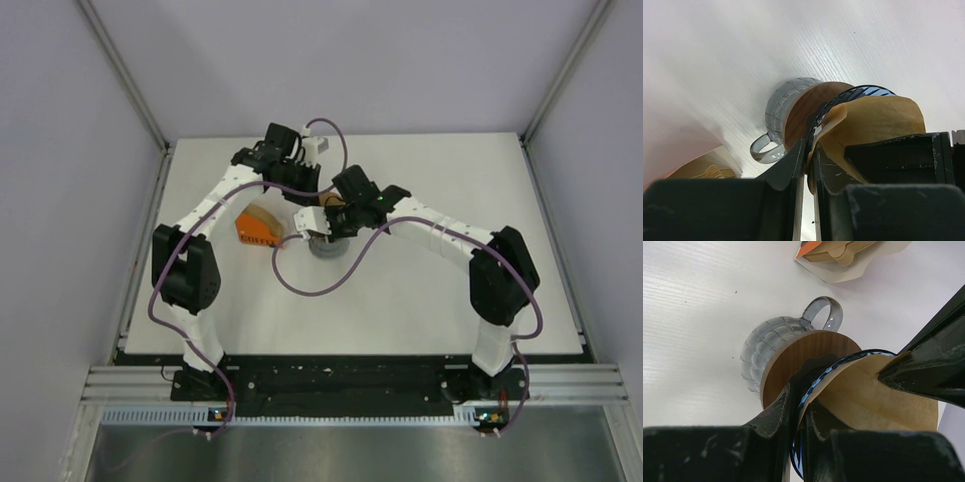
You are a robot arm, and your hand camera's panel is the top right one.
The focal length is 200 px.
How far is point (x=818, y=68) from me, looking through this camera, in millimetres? 284 mm from the camera.
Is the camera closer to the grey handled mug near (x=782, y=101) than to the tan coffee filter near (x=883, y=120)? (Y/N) N
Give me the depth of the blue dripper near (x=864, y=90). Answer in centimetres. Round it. The camera is 15 cm from the blue dripper near (x=864, y=90).
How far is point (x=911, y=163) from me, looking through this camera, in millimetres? It's roughly 145 mm from the lens.
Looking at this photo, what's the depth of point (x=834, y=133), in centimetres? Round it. It's 19 cm away.
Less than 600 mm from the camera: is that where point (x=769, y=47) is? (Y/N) Y
